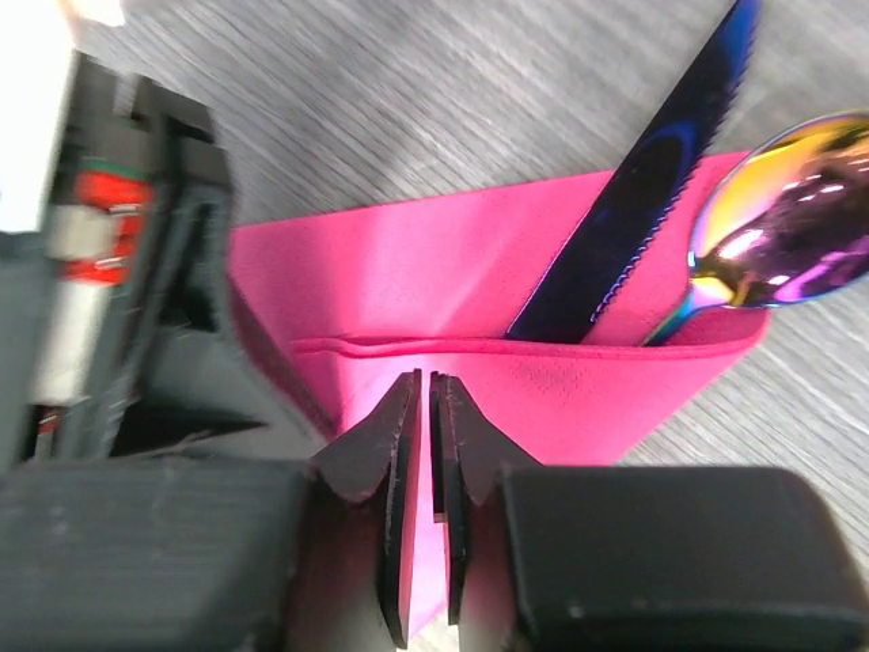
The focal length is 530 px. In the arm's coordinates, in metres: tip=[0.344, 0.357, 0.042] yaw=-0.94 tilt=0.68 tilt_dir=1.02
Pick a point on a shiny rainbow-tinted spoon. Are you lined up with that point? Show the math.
Shiny rainbow-tinted spoon: at (781, 204)
Going straight down, the gripper lands at: (449, 363)
Error right in the picture ≈ 0.083 m
Error up in the picture ≈ 0.051 m
Picture right, in the arm's axes = (cos(yaw), sin(yaw)) = (cos(-0.94), sin(-0.94)) = (0.590, -0.808)
Picture up, in the arm's axes = (-sin(yaw), cos(yaw)) = (0.808, 0.590)
Move = error right · picture right + error up · picture up = 0.083 · (0.590, -0.808) + 0.051 · (0.808, 0.590) = (0.090, -0.037) m
Target = tip + move = (0.344, 0.357) + (0.090, -0.037) = (0.434, 0.320) m
Distance to move = √(0.090² + (-0.037)²) = 0.097 m
Lined up (within 0.02 m)? 0.097 ≥ 0.02, so no
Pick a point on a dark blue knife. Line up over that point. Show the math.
Dark blue knife: at (652, 204)
Going straight down, the gripper lands at: (449, 363)
Error right in the picture ≈ 0.057 m
Error up in the picture ≈ 0.050 m
Picture right, in the arm's axes = (cos(yaw), sin(yaw)) = (cos(-0.94), sin(-0.94)) = (0.590, -0.808)
Picture up, in the arm's axes = (-sin(yaw), cos(yaw)) = (0.808, 0.590)
Move = error right · picture right + error up · picture up = 0.057 · (0.590, -0.808) + 0.050 · (0.808, 0.590) = (0.074, -0.017) m
Target = tip + move = (0.344, 0.357) + (0.074, -0.017) = (0.418, 0.340) m
Distance to move = √(0.074² + (-0.017)²) = 0.076 m
Lined up already (within 0.02 m)? 0.076 ≥ 0.02, so no
